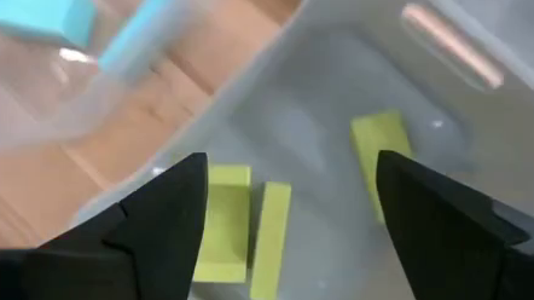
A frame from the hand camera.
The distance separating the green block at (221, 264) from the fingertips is thirteen centimetres.
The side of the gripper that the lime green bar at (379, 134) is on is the right.
